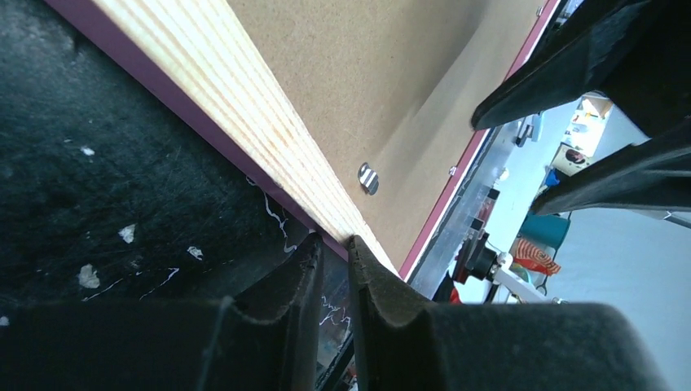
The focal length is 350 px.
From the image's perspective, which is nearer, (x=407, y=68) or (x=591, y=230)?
(x=407, y=68)

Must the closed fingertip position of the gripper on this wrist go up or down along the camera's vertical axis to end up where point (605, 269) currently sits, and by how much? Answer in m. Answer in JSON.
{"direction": "down", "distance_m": 0.481}

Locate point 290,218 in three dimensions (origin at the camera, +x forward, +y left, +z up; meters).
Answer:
(0.138, 0.019, -0.008)

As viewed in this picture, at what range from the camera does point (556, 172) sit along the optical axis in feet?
8.739

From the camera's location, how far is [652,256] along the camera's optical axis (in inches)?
95.11

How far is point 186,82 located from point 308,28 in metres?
0.040

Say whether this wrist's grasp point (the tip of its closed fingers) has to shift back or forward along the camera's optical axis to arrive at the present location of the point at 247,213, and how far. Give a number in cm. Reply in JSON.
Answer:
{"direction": "back", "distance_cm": 3.5}

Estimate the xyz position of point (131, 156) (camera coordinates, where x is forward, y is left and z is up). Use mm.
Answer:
(73, 43, 9)

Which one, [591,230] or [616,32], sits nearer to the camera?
[616,32]

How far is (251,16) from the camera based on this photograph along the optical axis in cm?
7.7

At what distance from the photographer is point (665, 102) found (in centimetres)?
16.0

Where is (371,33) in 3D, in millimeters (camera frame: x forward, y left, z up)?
(117, -11, 55)

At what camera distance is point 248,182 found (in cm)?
10.8

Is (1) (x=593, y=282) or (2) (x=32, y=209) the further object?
(1) (x=593, y=282)

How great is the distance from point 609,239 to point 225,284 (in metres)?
3.137

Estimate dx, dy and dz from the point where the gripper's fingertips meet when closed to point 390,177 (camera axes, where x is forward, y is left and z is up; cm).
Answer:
(3.8, -3.0, 2.9)

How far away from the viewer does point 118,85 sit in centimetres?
6.5

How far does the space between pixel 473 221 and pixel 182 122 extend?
3.037 ft

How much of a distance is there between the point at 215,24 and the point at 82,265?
57 mm

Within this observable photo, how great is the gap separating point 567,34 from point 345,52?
10.2 centimetres

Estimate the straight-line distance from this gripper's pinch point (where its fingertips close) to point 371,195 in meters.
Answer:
0.035

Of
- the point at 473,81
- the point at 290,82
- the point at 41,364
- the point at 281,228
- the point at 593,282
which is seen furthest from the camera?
the point at 593,282

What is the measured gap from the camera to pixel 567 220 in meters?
2.513

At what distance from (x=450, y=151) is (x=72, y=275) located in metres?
0.258

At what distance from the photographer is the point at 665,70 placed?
15.6 centimetres

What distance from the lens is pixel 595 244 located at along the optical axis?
8.315 feet

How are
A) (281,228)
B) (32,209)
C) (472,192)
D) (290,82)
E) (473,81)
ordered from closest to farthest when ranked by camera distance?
(32,209), (290,82), (281,228), (473,81), (472,192)
